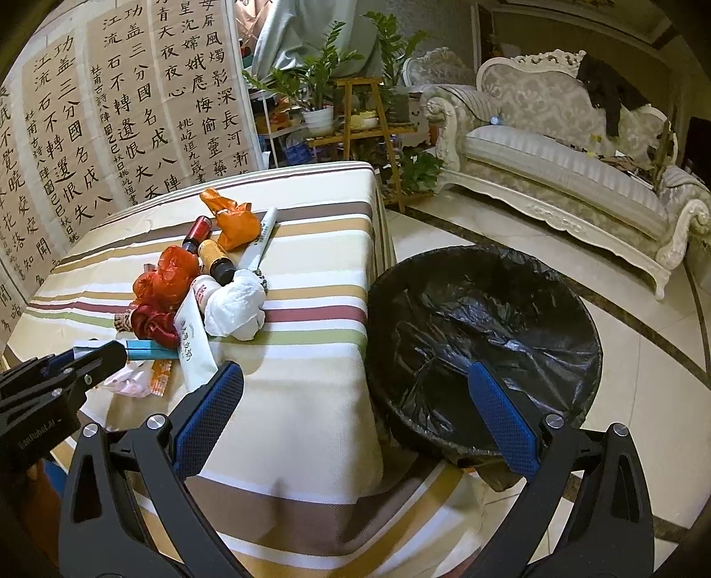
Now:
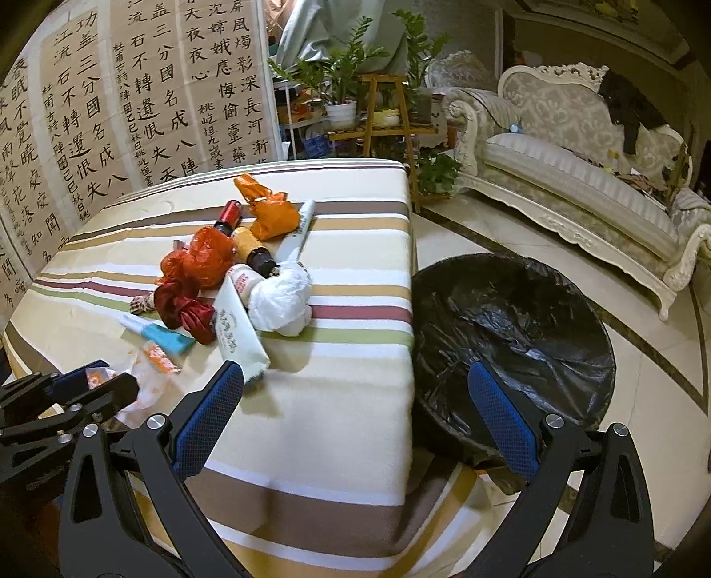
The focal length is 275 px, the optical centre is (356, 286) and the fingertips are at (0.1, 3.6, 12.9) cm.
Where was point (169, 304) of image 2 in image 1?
[142, 320]
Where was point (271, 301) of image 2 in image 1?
[222, 307]
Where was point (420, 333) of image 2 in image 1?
[394, 331]
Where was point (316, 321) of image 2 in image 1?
[271, 325]
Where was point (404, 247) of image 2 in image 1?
[361, 246]
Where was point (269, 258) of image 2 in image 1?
[230, 267]
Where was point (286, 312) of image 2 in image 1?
[236, 317]
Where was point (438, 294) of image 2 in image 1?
[410, 290]
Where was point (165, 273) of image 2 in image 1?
[138, 295]
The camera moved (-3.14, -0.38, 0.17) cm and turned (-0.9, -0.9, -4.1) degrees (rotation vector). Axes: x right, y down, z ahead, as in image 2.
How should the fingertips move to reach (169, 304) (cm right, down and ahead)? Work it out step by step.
In image 1: (142, 320)
Lens distortion: too large to triangulate
Depth by eye: about 17.6 cm
Right of the camera: about -14.5 cm
Down from the camera: about 1.4 cm
Offset = (right, down, depth) - fingertips = (-14.5, 1.4, 17.6) - (0.1, 3.6, 12.9) = (-14.6, -2.2, 4.7) cm
Would the fingertips close on that exact spot? no
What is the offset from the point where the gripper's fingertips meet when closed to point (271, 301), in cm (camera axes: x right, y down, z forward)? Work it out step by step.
In image 1: (222, 307)
Lens distortion: too large to triangulate
Depth by eye: about 15.8 cm
Right of the camera: about -5.1 cm
Down from the camera: about 0.9 cm
Offset = (right, down, depth) - fingertips = (-5.1, 0.9, 15.8) - (0.1, 3.6, 12.9) = (-5.2, -2.7, 2.9) cm
Would the fingertips close on that exact spot? no
